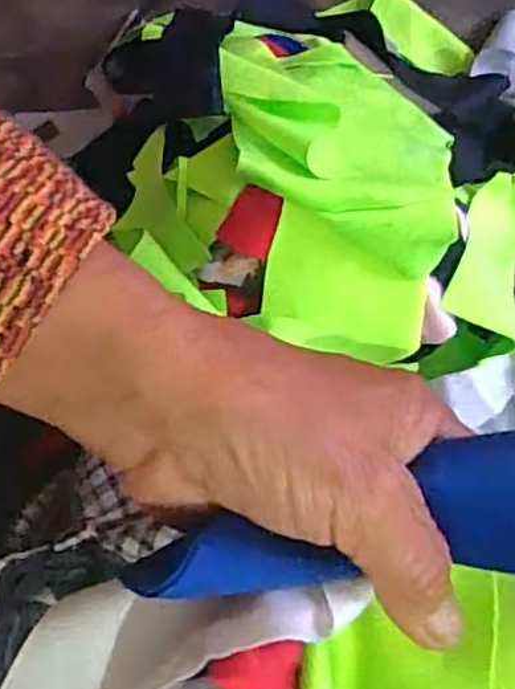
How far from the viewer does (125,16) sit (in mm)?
778

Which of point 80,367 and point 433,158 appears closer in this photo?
point 80,367

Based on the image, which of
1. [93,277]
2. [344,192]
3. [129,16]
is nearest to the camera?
[93,277]

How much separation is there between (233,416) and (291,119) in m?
0.37

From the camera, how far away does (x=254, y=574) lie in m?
0.21

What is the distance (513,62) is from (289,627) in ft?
2.27

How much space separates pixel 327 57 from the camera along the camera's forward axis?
58.9 cm

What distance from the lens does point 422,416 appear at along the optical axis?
230 millimetres

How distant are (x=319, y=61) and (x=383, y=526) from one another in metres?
0.46

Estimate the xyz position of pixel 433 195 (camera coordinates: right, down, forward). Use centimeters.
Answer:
(12.1, -10.2, 53.9)

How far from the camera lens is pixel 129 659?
24.3 centimetres

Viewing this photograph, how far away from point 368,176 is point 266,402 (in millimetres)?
354

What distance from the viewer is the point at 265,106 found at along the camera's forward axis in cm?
53.4

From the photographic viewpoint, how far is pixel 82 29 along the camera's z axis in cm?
79.0

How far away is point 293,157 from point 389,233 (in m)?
0.08

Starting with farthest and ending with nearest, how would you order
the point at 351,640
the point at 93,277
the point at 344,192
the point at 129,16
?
the point at 129,16 > the point at 344,192 > the point at 351,640 > the point at 93,277

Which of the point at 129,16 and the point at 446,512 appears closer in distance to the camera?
the point at 446,512

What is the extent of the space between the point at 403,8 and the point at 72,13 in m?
0.34

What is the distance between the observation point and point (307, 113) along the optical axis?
52.6 cm

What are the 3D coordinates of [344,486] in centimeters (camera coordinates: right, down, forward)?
(2.2, 3.5, 20.2)

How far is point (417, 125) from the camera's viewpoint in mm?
578

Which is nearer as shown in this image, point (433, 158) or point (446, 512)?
point (446, 512)

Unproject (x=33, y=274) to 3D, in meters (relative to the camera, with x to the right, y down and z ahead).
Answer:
(-0.057, -0.018, 0.200)
